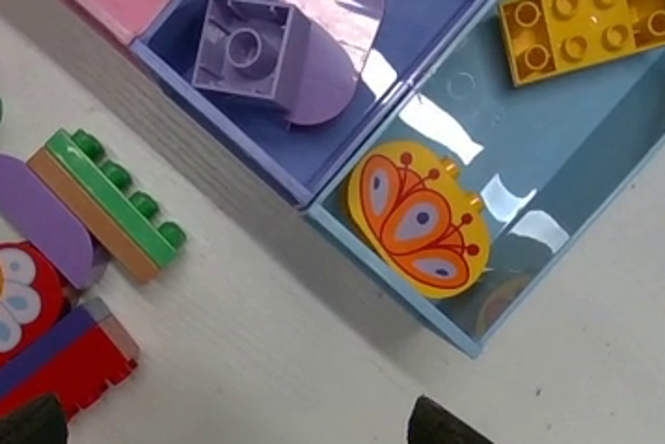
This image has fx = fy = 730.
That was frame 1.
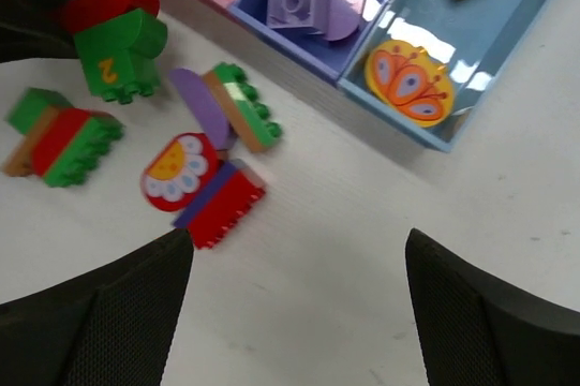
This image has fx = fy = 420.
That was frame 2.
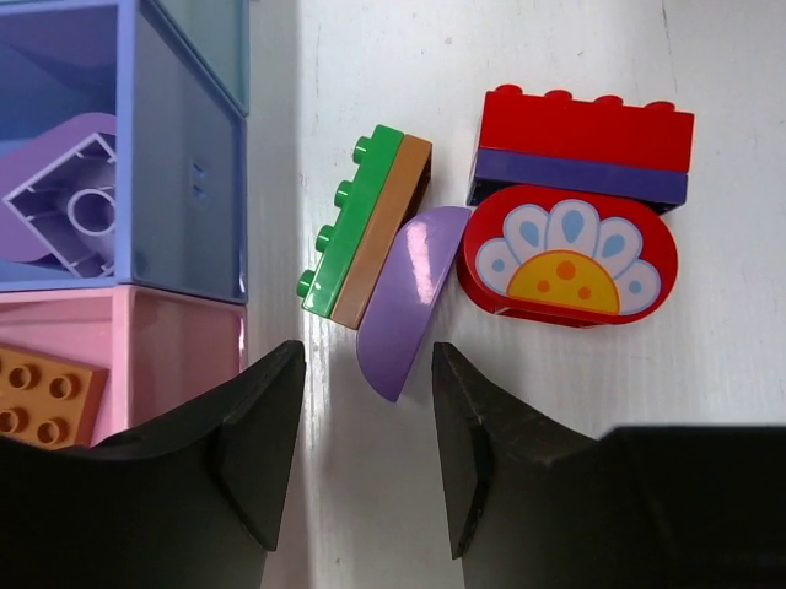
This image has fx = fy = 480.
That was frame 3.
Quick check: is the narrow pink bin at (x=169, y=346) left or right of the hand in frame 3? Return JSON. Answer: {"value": "left"}
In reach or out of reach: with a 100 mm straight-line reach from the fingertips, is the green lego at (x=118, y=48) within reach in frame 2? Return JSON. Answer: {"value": false}
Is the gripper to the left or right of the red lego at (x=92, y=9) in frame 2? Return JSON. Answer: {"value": "right"}
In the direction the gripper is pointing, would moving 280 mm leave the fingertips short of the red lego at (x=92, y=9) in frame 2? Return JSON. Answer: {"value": false}
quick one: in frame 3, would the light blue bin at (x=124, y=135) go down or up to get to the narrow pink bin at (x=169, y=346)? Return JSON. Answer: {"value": "down"}
